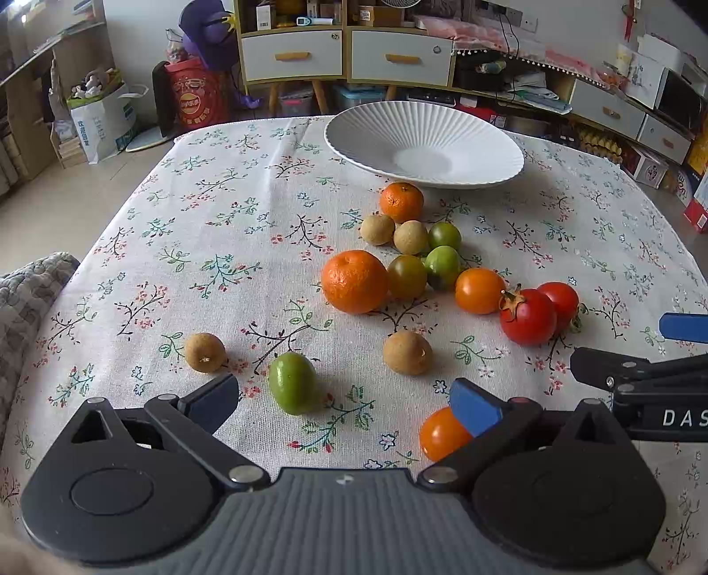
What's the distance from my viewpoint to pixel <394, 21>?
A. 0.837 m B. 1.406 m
A

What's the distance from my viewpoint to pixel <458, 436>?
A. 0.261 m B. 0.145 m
B

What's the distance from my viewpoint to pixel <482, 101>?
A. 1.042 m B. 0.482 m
A

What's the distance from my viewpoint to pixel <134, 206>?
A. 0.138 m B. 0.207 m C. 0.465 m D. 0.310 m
D

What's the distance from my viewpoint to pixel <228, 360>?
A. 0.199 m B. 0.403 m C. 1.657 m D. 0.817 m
A

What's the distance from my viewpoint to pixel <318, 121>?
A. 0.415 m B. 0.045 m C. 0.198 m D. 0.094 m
A

